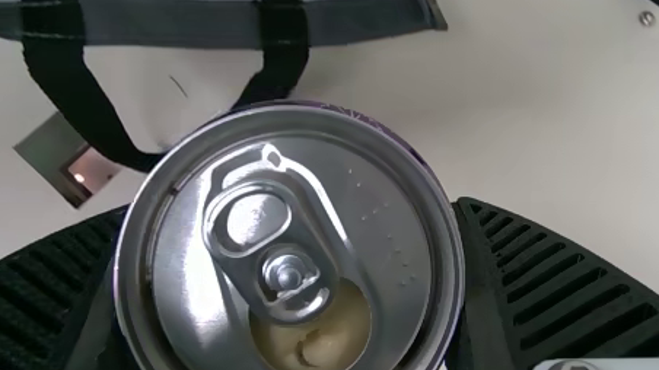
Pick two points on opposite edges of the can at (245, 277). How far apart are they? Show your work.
Actual size ≈ 5.5 cm
Edge pixels: (114, 277), (462, 277)
Apparent size = 462 - 114 = 348 px
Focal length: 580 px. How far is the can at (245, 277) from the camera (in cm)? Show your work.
Depth = focal length × actual size / apparent size = 580 × 5.5 / 348 = 9.2 cm
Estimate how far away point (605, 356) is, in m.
0.072
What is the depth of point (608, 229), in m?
0.416
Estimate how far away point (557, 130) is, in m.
0.439
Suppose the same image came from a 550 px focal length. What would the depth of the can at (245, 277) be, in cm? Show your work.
Depth = focal length × actual size / apparent size = 550 × 5.5 / 348 = 8.7 cm
